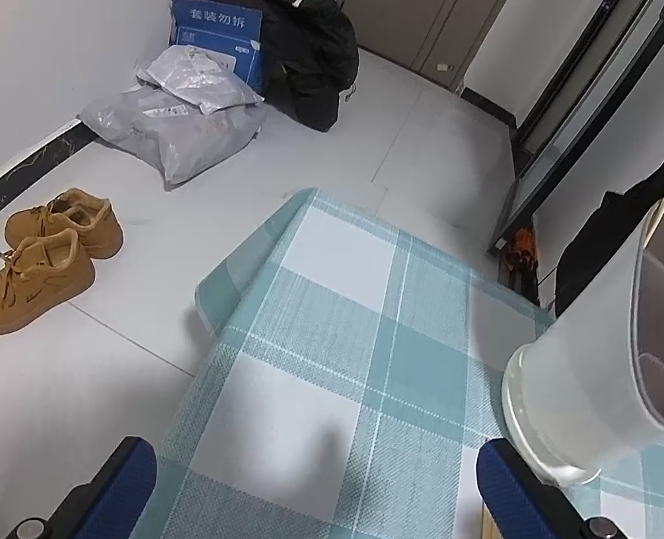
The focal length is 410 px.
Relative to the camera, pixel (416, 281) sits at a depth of 31cm.
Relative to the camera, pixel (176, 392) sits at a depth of 60cm.
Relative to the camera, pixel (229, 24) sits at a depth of 97cm.
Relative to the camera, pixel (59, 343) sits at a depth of 57cm.
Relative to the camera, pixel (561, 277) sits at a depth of 66cm.
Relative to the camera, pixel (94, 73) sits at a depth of 81cm.
